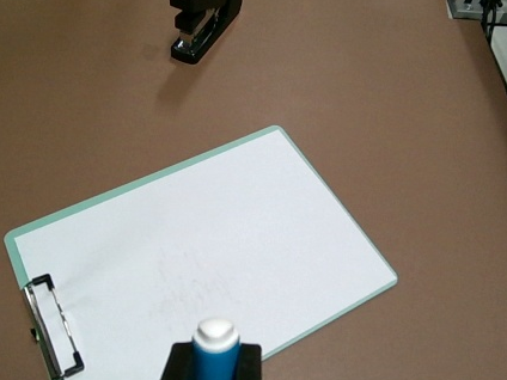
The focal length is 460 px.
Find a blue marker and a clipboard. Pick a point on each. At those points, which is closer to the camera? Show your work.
Blue marker: pixel (215, 338), depth ≈ 15.0 cm
Clipboard: pixel (237, 234), depth ≈ 45.0 cm
Compare the depths: 15.0 < 45.0
Closer to the camera: blue marker
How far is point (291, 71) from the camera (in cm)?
58.6
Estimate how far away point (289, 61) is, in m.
0.596
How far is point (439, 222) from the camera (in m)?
0.474
